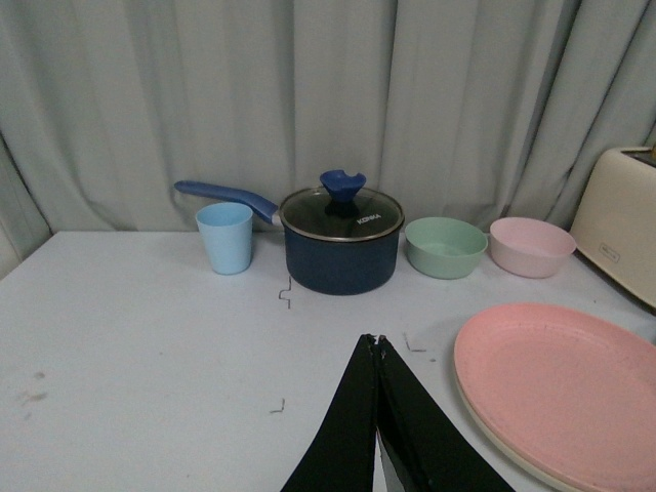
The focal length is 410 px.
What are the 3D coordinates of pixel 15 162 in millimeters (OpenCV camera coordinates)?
(-453, -130, 588)

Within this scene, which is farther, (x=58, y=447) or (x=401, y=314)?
(x=401, y=314)

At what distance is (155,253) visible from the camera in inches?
24.66

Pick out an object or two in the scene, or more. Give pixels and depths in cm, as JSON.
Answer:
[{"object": "pink plate", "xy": [563, 384], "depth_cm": 40.5}]

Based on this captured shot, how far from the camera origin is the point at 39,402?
392 millimetres

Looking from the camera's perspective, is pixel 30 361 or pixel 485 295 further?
pixel 485 295

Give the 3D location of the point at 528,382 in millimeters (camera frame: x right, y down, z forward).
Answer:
(201, 131, 406)

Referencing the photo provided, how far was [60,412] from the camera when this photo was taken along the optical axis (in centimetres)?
38.3

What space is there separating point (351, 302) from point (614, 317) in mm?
335

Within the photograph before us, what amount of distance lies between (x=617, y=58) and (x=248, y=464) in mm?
641

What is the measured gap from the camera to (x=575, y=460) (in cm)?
33.3

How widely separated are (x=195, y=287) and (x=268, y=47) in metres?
0.325

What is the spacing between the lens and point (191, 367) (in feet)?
1.425

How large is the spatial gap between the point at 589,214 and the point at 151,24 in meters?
0.657

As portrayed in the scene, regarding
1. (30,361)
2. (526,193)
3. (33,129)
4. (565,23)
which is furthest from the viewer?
(526,193)

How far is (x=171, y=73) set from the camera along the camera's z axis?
1.726 ft

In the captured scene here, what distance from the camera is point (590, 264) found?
620 mm

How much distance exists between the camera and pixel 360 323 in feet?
1.631
